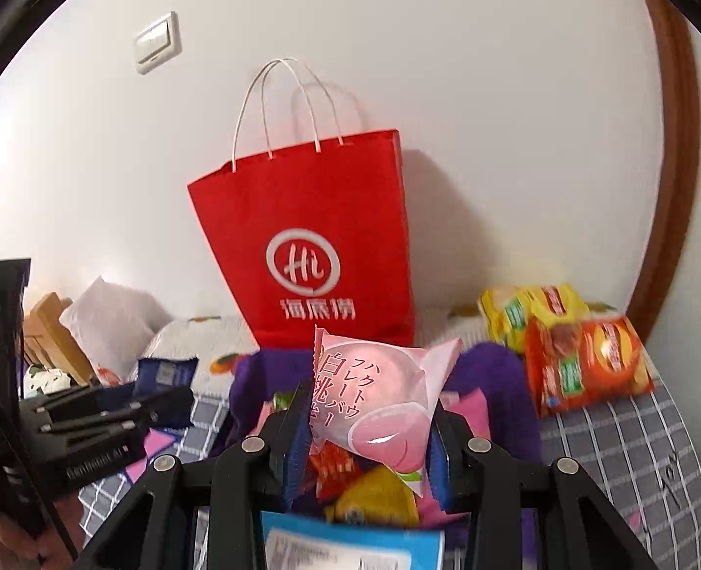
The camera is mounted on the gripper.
Question: Could you work out the distance between the surface at (480,456) and the surface at (150,108)? Use centimeters. Round it. Spell it out.
Answer: Fifty-five centimetres

Question: Range to the surface at (150,108)? Use centimeters. Round it. Spell it out.
Answer: Thirty-four centimetres

Question: Looking at this photo, what's the depth of the surface at (164,212)? Use centimeters. Round it. Spell it out.
Answer: Forty-four centimetres

Question: Distance of the surface at (406,198) from the lens? Use centimeters. Round it. Spell it out.
Answer: Thirty-nine centimetres

Question: Work out how far the surface at (568,88) is from the camera's viewpoint. Use centimeters. Round it. Spell it out.
Answer: Twenty-six centimetres

Question: Is the separation between the surface at (546,287) and the camera under 50 centimetres?
Answer: Yes

Question: Estimate the camera's range to the surface at (480,456). Use centimeters. Round it. Spell it out.
Answer: Six centimetres

